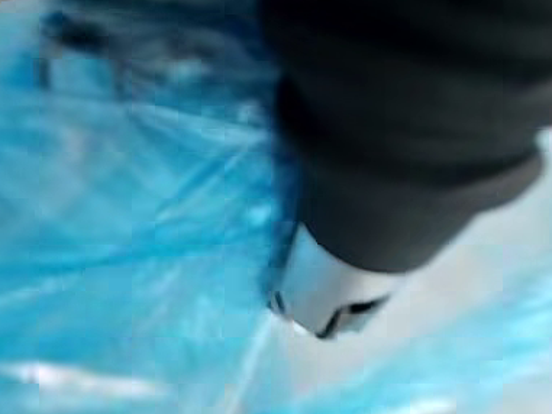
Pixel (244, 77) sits 11.1 cm from the camera.
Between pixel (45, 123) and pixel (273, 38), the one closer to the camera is pixel (273, 38).
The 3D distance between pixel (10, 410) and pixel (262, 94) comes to 10.1 cm.
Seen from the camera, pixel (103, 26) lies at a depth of 10.5 cm.
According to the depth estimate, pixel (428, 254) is 11.2 cm from the camera.
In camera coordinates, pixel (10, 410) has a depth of 10.1 cm.
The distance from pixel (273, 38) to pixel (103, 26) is 4.8 cm.
